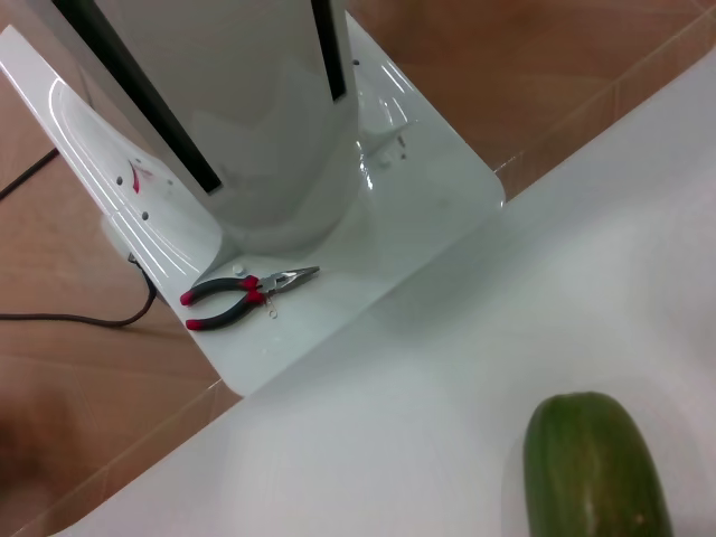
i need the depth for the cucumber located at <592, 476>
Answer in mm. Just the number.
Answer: 203
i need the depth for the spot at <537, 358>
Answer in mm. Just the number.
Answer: 256
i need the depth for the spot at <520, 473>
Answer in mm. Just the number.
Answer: 248
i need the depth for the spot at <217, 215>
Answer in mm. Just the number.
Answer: 684
